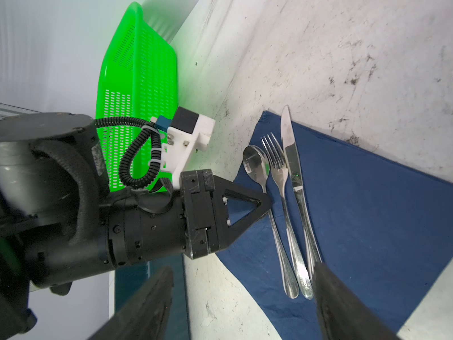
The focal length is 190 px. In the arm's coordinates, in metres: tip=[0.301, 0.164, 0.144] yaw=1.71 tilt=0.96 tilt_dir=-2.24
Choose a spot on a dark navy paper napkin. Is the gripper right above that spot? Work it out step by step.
Dark navy paper napkin: at (368, 206)
Where the gripper would land: (328, 237)
Offset right in the picture ≈ 0.034 m
Offset up in the picture ≈ 0.028 m
Picture right, in the arm's axes = (cos(yaw), sin(yaw)) = (cos(1.71), sin(1.71)) = (-0.139, 0.990)
Picture up, in the arm's axes = (-sin(yaw), cos(yaw)) = (-0.990, -0.139)
Move = offset right * picture right + offset up * picture up = 0.034 * (-0.139, 0.990) + 0.028 * (-0.990, -0.139) = (-0.032, 0.030) m
New position = tip + move = (0.301, 0.164) + (-0.032, 0.030) = (0.269, 0.194) m
Length of the move = sqrt((-0.032)^2 + 0.030^2) = 0.044 m
Lined up (within 0.02 m)? 0.044 >= 0.02, so no
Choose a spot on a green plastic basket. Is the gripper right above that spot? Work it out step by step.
Green plastic basket: at (139, 88)
Where the gripper would land: (328, 237)
Offset right in the picture ≈ -0.245 m
Offset up in the picture ≈ 0.202 m
Picture right, in the arm's axes = (cos(yaw), sin(yaw)) = (cos(1.71), sin(1.71)) = (-0.139, 0.990)
Picture up, in the arm's axes = (-sin(yaw), cos(yaw)) = (-0.990, -0.139)
Move = offset right * picture right + offset up * picture up = -0.245 * (-0.139, 0.990) + 0.202 * (-0.990, -0.139) = (-0.166, -0.271) m
New position = tip + move = (0.301, 0.164) + (-0.166, -0.271) = (0.135, -0.107) m
Length of the move = sqrt((-0.166)^2 + (-0.271)^2) = 0.318 m
Lined up (within 0.02 m)? 0.318 >= 0.02, so no
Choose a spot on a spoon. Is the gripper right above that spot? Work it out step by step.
Spoon: at (254, 164)
Where the gripper would land: (328, 237)
Offset right in the picture ≈ -0.077 m
Offset up in the picture ≈ 0.074 m
Picture right, in the arm's axes = (cos(yaw), sin(yaw)) = (cos(1.71), sin(1.71)) = (-0.139, 0.990)
Picture up, in the arm's axes = (-sin(yaw), cos(yaw)) = (-0.990, -0.139)
Move = offset right * picture right + offset up * picture up = -0.077 * (-0.139, 0.990) + 0.074 * (-0.990, -0.139) = (-0.063, -0.087) m
New position = tip + move = (0.301, 0.164) + (-0.063, -0.087) = (0.238, 0.077) m
Length of the move = sqrt((-0.063)^2 + (-0.087)^2) = 0.107 m
Lined up (within 0.02 m)? 0.107 >= 0.02, so no
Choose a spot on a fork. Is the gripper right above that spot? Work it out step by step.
Fork: at (279, 174)
Where the gripper would land: (328, 237)
Offset right in the picture ≈ -0.051 m
Offset up in the picture ≈ 0.062 m
Picture right, in the arm's axes = (cos(yaw), sin(yaw)) = (cos(1.71), sin(1.71)) = (-0.139, 0.990)
Picture up, in the arm's axes = (-sin(yaw), cos(yaw)) = (-0.990, -0.139)
Move = offset right * picture right + offset up * picture up = -0.051 * (-0.139, 0.990) + 0.062 * (-0.990, -0.139) = (-0.054, -0.059) m
New position = tip + move = (0.301, 0.164) + (-0.054, -0.059) = (0.247, 0.105) m
Length of the move = sqrt((-0.054)^2 + (-0.059)^2) = 0.080 m
Lined up (within 0.02 m)? 0.080 >= 0.02, so no
